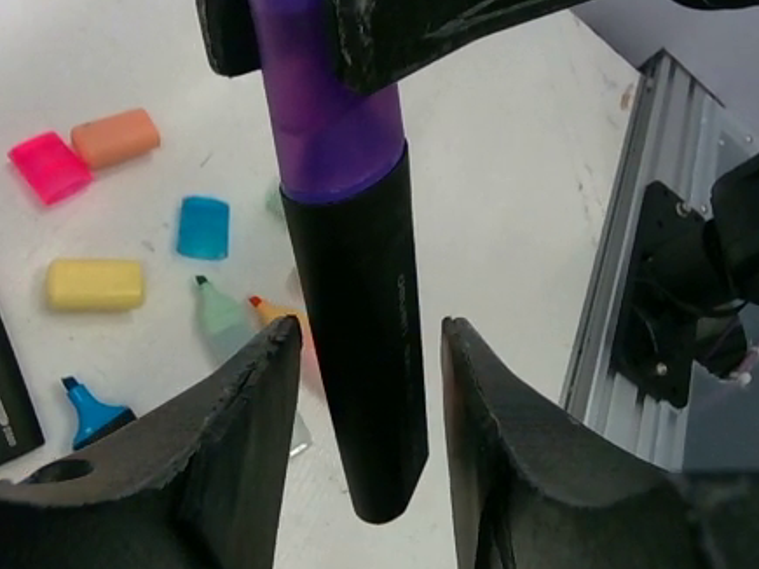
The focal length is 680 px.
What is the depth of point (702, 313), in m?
0.50
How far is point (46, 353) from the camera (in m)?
0.30
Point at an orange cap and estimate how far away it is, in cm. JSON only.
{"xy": [123, 137], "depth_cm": 34.9}
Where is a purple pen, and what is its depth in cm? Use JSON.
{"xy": [337, 137], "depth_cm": 9.5}
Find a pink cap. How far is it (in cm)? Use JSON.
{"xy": [49, 164], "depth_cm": 32.7}
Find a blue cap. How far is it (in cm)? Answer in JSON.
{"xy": [205, 217], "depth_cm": 36.2}
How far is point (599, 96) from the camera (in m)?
0.64
